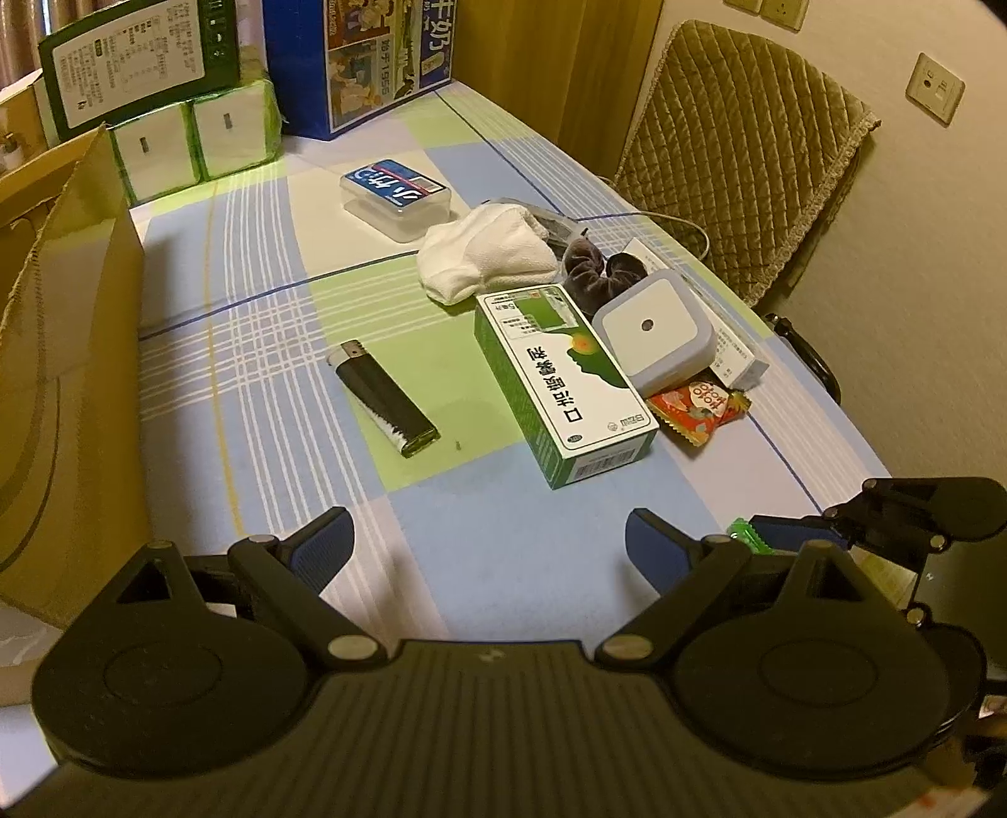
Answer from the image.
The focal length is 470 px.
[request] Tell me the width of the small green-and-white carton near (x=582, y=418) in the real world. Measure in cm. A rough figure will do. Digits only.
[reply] 6
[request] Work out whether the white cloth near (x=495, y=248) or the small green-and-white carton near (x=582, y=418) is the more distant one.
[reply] white cloth
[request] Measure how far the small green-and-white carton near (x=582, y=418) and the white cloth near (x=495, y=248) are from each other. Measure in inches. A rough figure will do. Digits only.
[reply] 5
